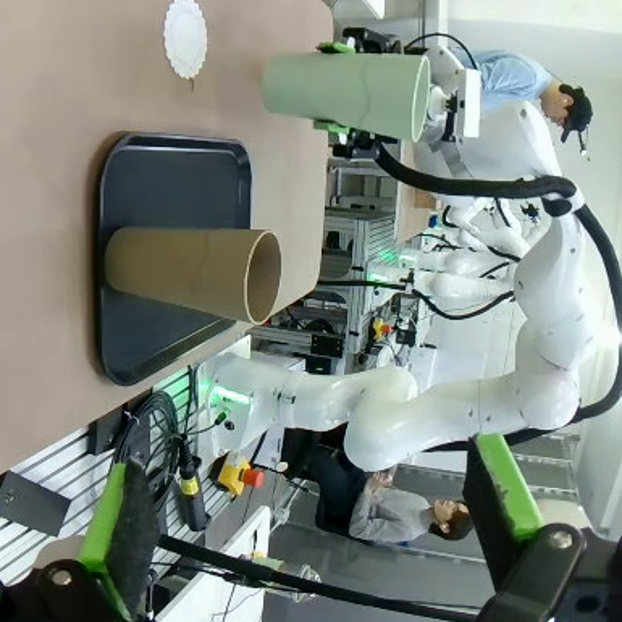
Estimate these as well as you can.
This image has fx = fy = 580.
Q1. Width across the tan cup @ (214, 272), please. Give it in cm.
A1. 7.0 centimeters

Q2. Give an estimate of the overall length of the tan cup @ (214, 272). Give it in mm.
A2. 169 millimeters

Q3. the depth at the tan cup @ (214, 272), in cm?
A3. 50.1 centimeters

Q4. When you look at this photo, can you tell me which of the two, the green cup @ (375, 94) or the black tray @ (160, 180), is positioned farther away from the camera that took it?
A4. the black tray

